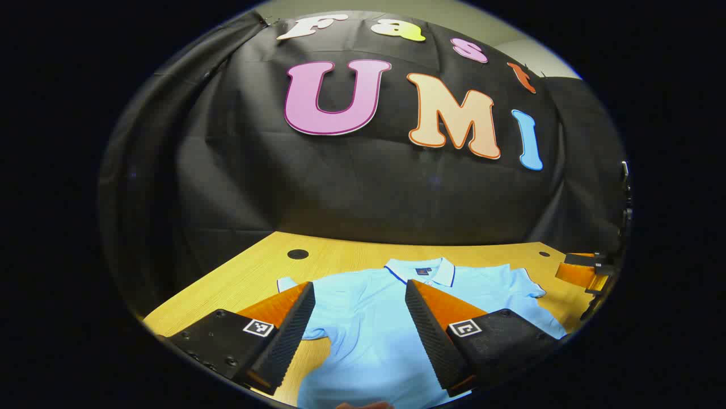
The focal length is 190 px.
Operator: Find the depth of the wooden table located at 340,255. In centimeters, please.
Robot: 43.6 cm
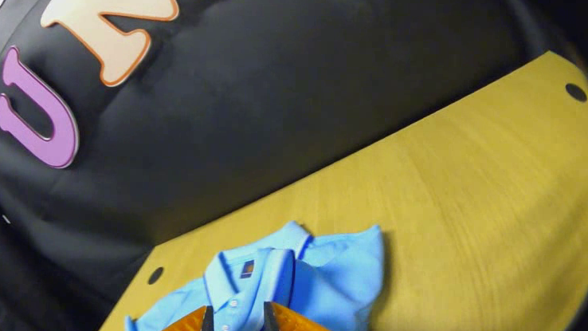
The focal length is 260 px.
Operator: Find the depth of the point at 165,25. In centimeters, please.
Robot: 28.5 cm
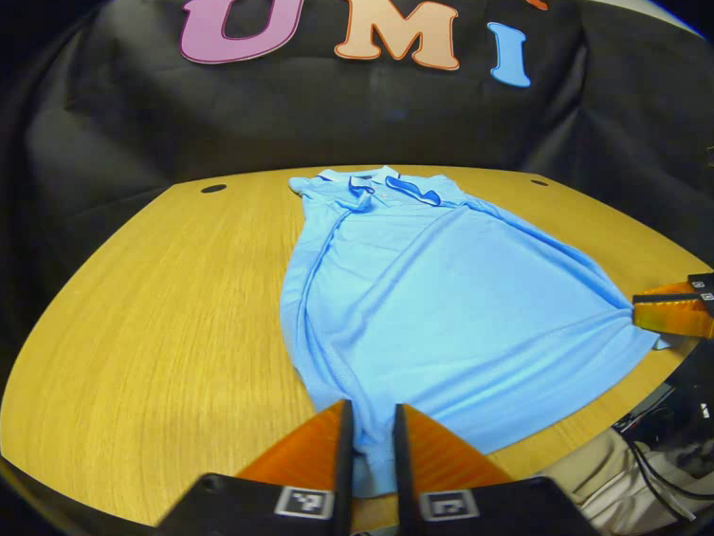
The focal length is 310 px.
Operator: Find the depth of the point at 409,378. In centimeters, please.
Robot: 16.3 cm
